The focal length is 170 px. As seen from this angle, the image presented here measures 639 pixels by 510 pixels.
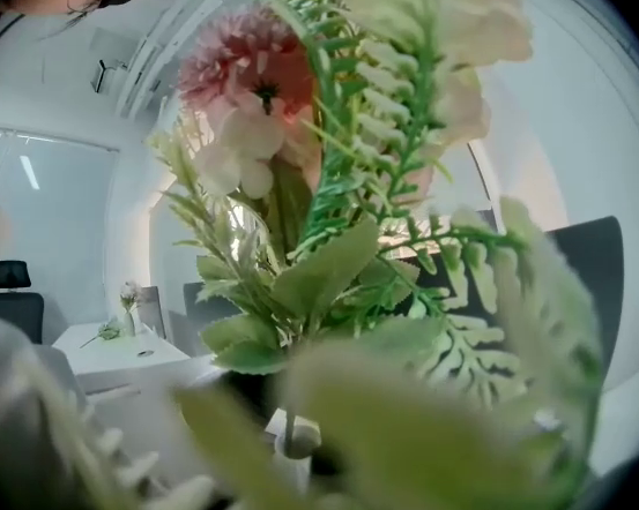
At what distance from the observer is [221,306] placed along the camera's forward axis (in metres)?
0.286

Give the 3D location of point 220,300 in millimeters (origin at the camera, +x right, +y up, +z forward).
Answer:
(-182, -85, 286)

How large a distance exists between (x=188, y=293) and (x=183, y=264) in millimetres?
570

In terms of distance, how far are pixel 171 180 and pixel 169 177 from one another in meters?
0.034

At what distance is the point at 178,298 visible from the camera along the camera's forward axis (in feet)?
2.637

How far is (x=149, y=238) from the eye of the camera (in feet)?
3.719

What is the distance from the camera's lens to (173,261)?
0.830m

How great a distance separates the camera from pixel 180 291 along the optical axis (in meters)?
0.785

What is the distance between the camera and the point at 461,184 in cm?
34.0

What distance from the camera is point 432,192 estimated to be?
371mm

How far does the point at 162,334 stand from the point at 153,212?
1.176 meters

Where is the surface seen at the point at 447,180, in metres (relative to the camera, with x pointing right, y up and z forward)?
(0.311, 0.177, 0.354)

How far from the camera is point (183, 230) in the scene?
2.547 ft

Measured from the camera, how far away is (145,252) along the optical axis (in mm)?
1133

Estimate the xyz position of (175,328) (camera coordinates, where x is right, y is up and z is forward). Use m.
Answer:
(-0.902, -0.470, 0.846)
